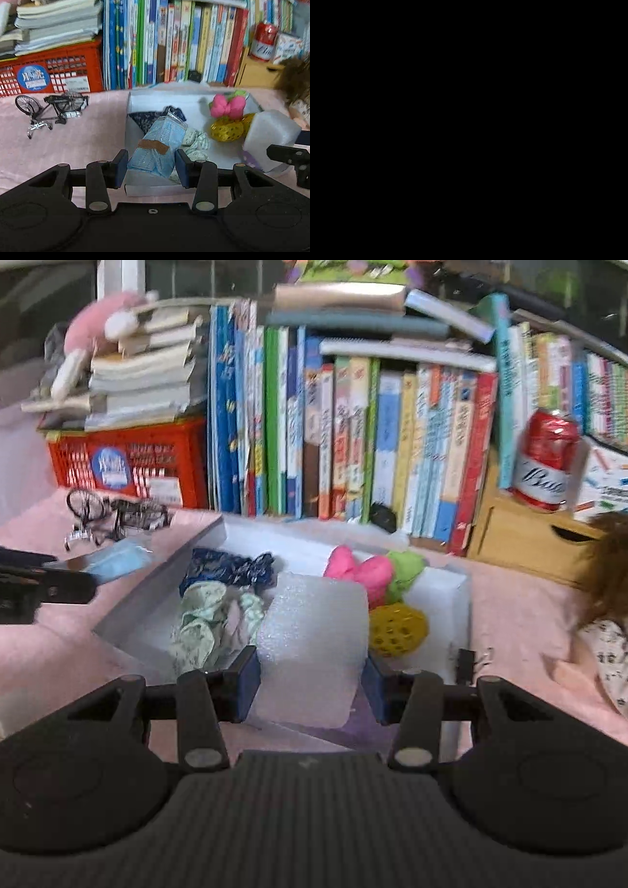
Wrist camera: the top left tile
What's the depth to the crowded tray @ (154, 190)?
About 23 cm.
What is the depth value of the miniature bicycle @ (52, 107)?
About 37 cm.
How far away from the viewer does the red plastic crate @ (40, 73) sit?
About 37 cm.
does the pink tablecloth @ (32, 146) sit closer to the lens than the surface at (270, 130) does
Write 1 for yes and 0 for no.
0
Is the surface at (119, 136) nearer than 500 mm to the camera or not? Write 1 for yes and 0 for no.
1
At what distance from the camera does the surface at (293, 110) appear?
About 38 cm.
